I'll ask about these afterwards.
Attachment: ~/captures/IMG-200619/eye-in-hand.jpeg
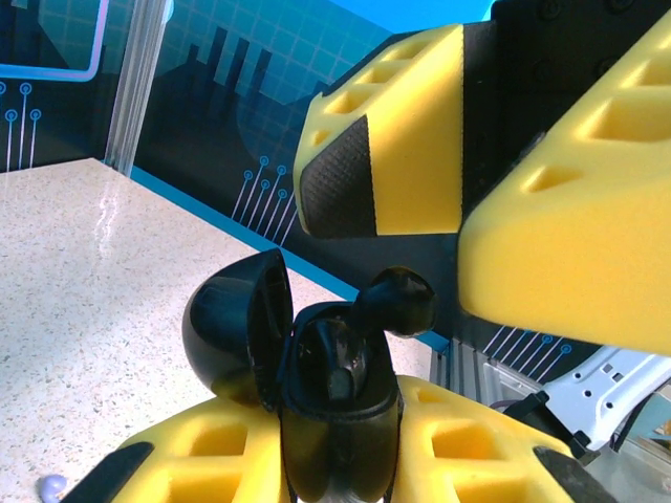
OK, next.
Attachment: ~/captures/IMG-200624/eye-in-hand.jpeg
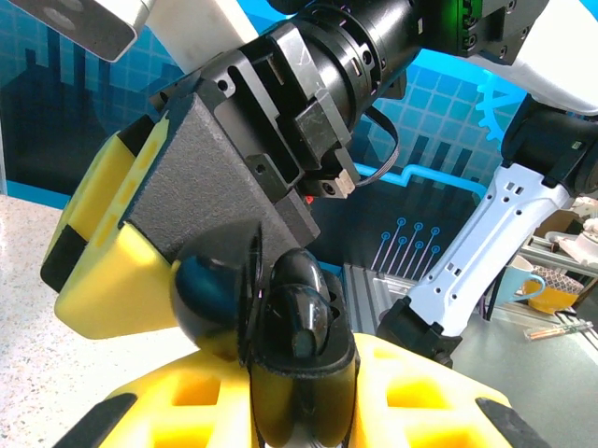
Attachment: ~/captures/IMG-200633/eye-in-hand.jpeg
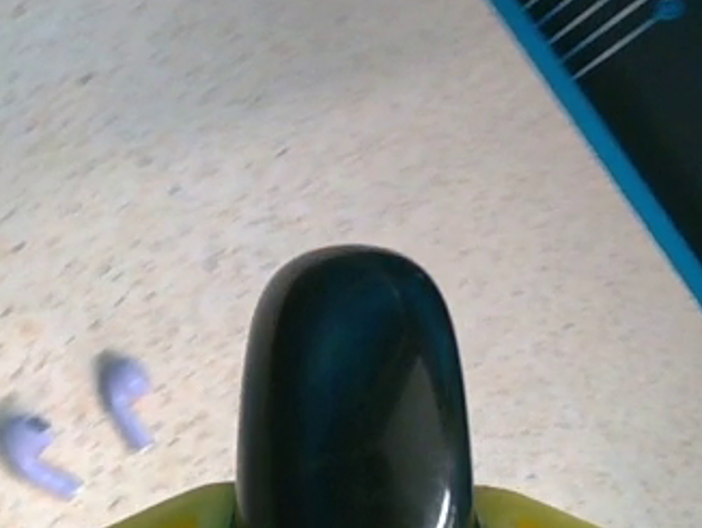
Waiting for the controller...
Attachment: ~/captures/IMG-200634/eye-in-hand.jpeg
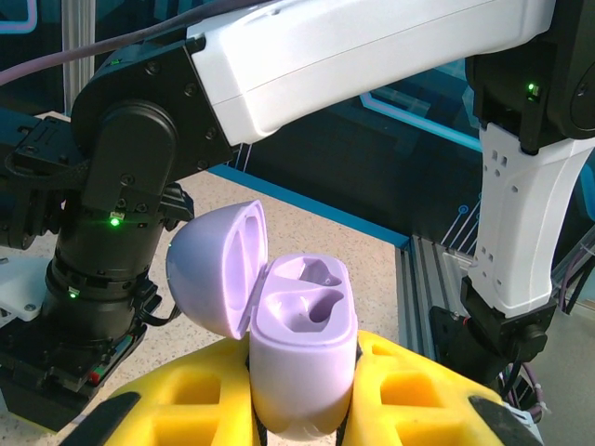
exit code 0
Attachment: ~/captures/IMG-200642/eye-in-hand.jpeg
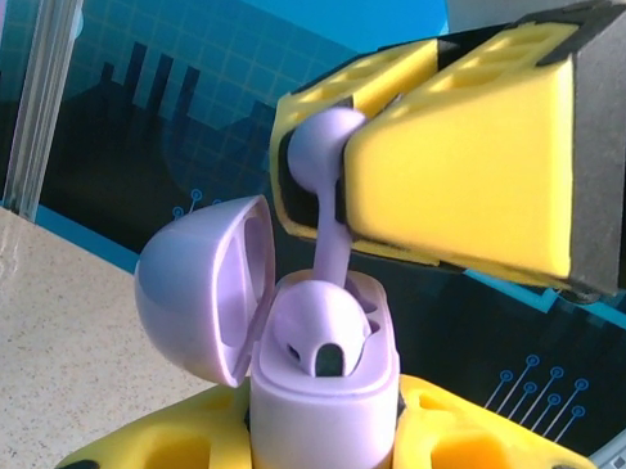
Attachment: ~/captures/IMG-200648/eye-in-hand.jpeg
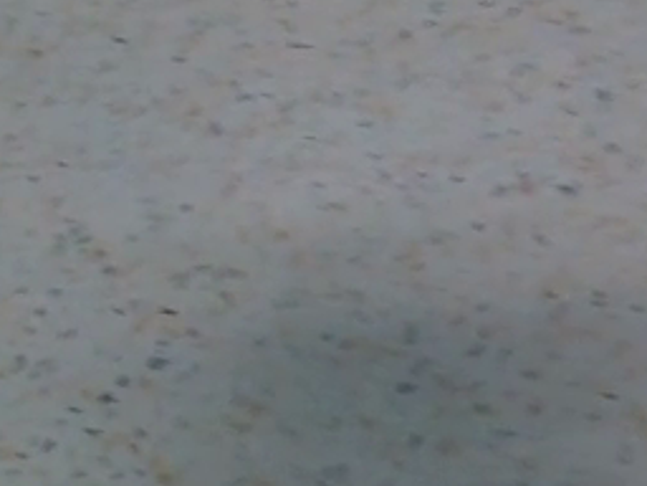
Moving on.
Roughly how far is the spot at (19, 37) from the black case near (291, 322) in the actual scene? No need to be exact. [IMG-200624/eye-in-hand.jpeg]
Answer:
792 mm
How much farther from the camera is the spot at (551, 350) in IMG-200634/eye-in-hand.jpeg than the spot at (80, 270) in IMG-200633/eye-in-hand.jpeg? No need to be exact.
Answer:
248 mm
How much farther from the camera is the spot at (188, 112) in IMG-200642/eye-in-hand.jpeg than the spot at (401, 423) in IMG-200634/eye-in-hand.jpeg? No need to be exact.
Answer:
658 mm
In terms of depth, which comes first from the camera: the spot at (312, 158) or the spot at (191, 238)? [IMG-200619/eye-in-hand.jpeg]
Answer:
The spot at (312, 158)
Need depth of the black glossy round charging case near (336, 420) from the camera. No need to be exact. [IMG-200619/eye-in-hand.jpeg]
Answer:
67 mm
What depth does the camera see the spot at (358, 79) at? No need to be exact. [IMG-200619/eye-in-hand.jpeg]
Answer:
104 mm
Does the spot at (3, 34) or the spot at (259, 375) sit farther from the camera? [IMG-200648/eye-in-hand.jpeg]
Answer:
The spot at (3, 34)
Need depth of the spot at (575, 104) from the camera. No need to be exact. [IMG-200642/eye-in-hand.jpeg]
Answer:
77 mm
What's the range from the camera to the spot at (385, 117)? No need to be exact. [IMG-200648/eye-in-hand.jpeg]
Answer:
231 mm
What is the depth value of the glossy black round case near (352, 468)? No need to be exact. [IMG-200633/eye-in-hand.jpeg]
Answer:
66 mm
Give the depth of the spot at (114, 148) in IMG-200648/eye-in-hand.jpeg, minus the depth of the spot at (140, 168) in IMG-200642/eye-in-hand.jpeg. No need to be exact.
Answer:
-513 mm
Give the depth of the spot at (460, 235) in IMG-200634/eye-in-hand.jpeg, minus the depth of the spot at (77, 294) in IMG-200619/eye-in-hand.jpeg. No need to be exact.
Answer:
243 mm
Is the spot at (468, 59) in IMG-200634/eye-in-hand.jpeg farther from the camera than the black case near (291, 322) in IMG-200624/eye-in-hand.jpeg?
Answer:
Yes
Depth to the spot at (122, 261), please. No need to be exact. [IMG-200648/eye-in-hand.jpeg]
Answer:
229 mm
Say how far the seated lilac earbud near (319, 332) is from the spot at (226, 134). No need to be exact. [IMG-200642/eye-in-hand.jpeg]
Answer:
675 mm
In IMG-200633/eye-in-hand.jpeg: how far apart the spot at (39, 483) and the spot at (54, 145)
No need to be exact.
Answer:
135 mm
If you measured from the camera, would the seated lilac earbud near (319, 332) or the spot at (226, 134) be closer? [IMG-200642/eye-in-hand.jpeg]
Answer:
The seated lilac earbud near (319, 332)
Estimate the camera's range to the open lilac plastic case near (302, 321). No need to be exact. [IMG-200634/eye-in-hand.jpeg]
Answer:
73 mm
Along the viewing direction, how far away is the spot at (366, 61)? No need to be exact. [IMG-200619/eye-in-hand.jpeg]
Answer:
113 mm
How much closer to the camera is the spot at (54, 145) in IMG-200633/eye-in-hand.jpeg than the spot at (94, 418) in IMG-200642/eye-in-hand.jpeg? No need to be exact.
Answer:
163 mm
